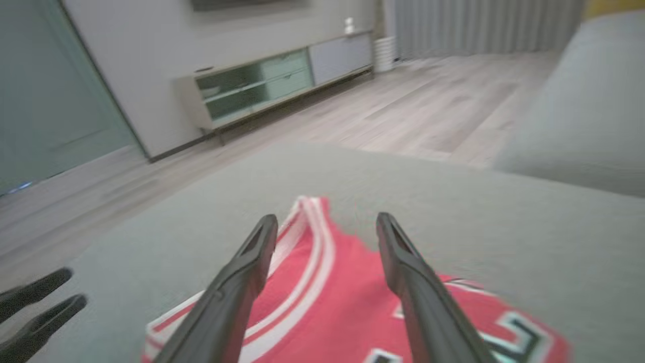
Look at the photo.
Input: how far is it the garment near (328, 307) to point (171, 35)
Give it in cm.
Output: The distance from the garment near (328, 307) to point (171, 35) is 221.3 cm.
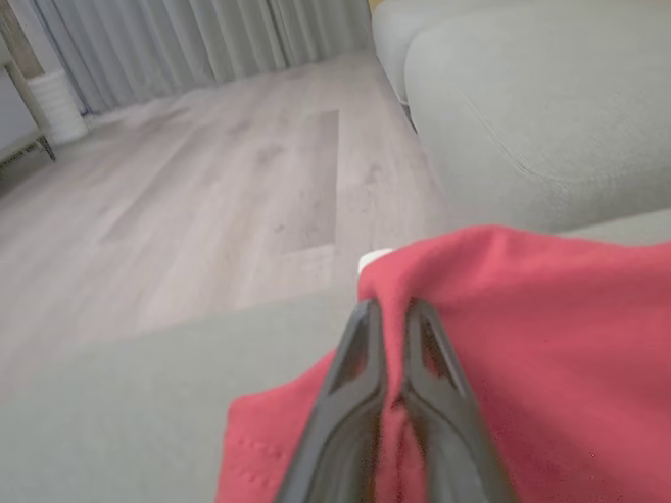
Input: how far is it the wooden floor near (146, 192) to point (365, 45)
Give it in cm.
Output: The distance from the wooden floor near (146, 192) to point (365, 45) is 202.7 cm.
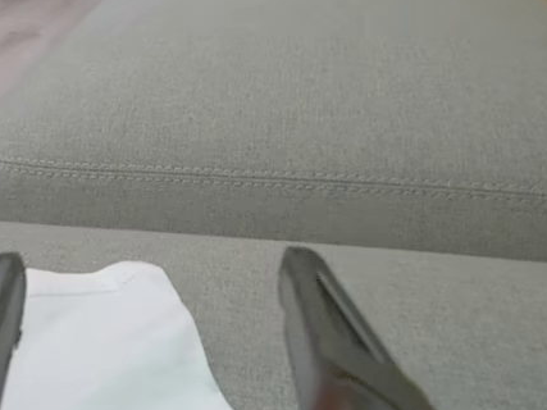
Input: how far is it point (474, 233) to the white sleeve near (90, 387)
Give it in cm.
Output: The distance from point (474, 233) to the white sleeve near (90, 387) is 29.5 cm.
